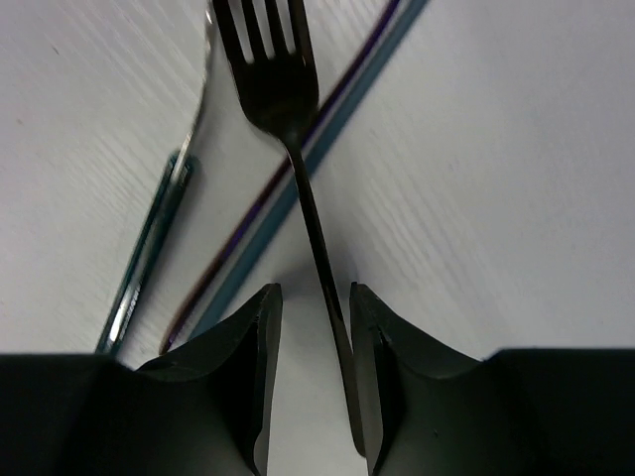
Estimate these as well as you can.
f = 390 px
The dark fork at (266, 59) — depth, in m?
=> Looks like 0.11 m.
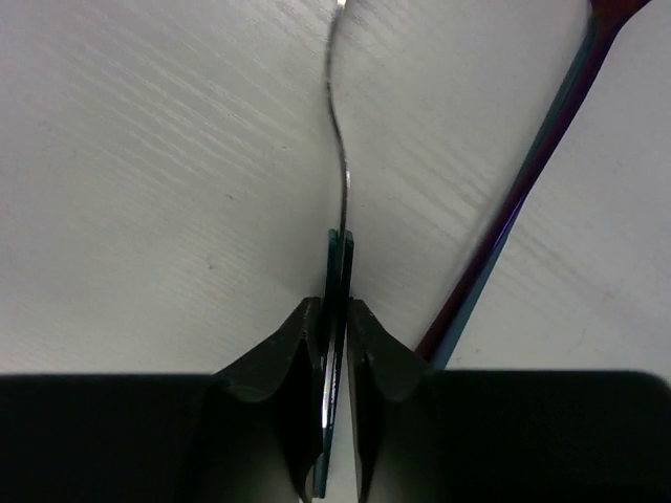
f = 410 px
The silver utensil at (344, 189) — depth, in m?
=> Looks like 0.14 m.
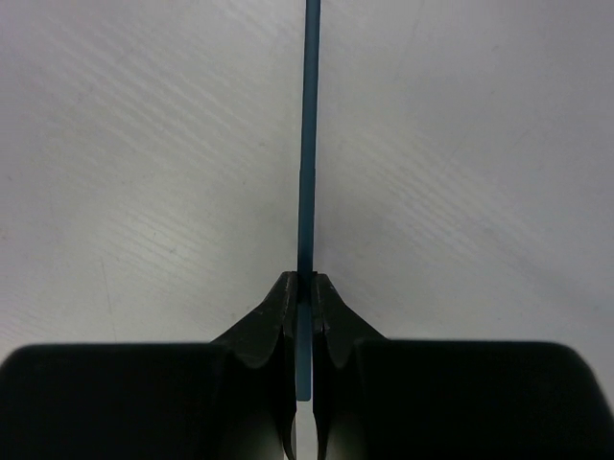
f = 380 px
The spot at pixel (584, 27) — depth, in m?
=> Looks like 0.14 m.
